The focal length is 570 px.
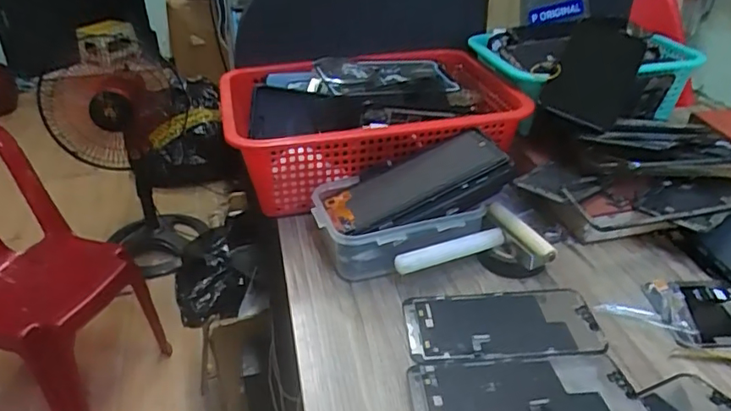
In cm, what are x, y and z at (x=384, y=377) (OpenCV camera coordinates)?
(1.3, 11.8, 38.7)

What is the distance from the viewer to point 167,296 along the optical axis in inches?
64.46

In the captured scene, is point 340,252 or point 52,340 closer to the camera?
point 340,252

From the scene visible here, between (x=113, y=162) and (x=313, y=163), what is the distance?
114.2cm

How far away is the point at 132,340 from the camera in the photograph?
144.7cm

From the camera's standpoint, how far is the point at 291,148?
496mm

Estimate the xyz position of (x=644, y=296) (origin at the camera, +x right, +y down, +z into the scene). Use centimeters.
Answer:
(21.9, 7.1, 44.4)

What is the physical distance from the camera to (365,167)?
0.53m

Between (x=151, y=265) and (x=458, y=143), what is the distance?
1.36 meters

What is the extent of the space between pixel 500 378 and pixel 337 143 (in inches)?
9.34

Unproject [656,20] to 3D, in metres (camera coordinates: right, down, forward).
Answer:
(0.652, -0.414, 1.267)

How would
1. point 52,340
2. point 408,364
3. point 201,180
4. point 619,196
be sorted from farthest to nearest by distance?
1. point 201,180
2. point 52,340
3. point 619,196
4. point 408,364

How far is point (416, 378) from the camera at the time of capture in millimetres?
383

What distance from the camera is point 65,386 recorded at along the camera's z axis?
43.19 inches

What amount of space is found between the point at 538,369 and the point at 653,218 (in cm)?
18.6

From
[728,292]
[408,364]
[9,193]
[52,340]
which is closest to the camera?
[408,364]

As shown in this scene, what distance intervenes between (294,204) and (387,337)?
184 millimetres

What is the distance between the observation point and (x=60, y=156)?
7.246 feet

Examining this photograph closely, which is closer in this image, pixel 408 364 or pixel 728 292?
pixel 408 364

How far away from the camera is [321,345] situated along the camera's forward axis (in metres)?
0.42

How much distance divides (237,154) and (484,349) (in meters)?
1.65

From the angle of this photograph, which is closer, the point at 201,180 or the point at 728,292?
the point at 728,292

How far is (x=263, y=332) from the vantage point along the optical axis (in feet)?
3.33
